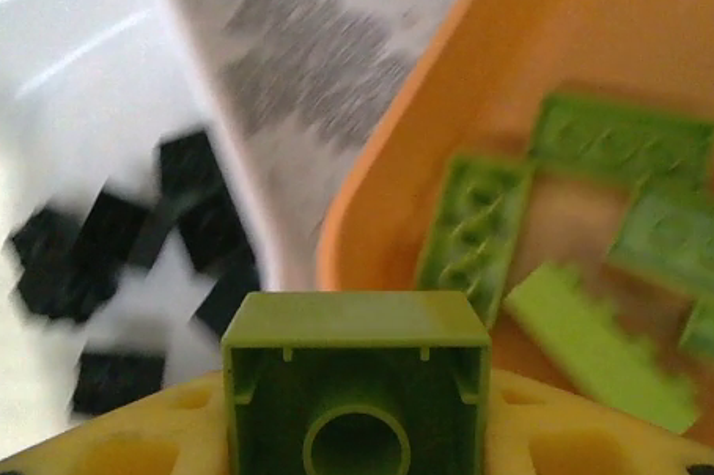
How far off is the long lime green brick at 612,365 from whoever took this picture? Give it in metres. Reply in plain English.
The estimated depth of the long lime green brick at 612,365 from the camera is 0.193 m.
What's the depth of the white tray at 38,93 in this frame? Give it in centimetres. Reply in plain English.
In camera coordinates, the white tray at 38,93 has a depth of 35.1 cm.
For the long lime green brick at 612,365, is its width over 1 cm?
yes
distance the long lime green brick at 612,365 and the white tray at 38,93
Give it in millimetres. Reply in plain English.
As the crow flies, the long lime green brick at 612,365 to the white tray at 38,93 is 323 mm.
